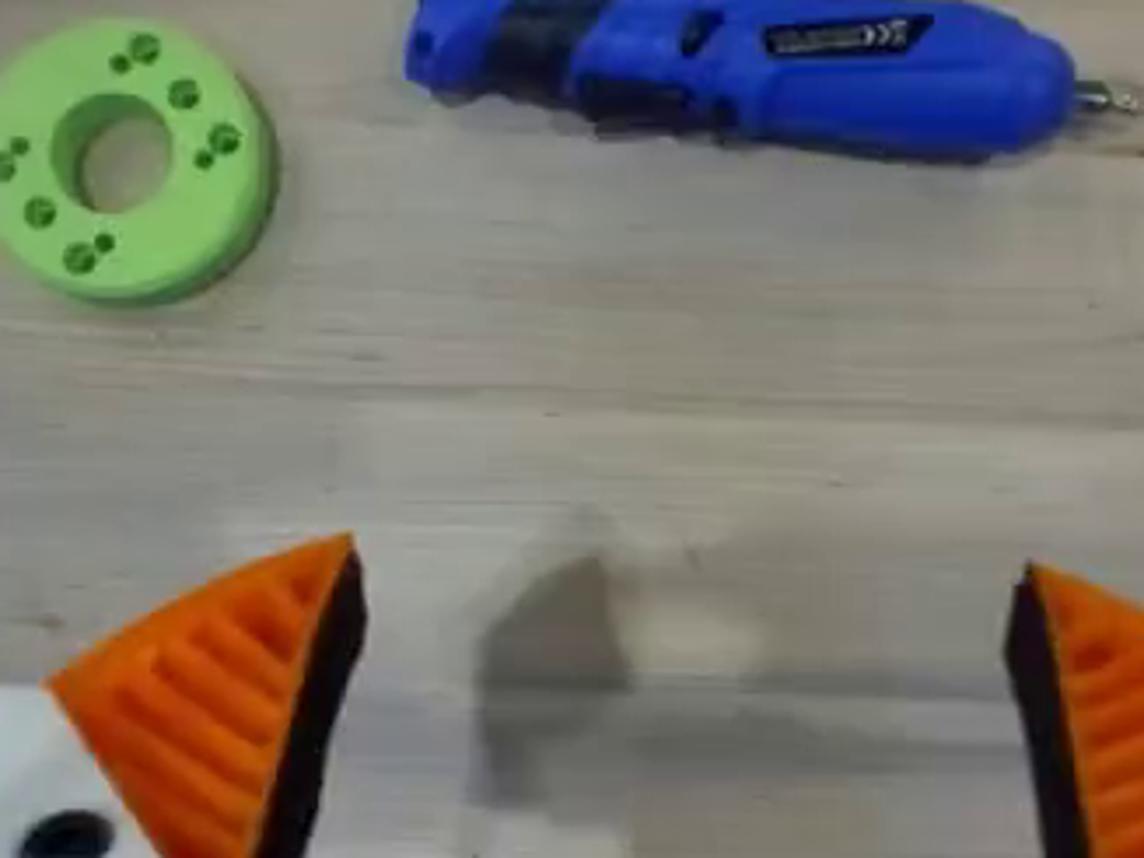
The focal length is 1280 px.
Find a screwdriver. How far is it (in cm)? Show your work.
Pixel: (729, 61)
Endpoints: (410, 19), (1116, 91)
Span in the image = sqrt((1116 - 410)**2 + (91 - 19)**2) = 710 px
Physical span ~ 23.1 cm
Depth = focal length * physical span / span in the image = 1280 * 23.1 / 710 = 41.6 cm
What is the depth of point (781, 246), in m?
0.42
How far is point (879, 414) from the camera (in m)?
0.42
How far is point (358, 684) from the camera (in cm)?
40.5
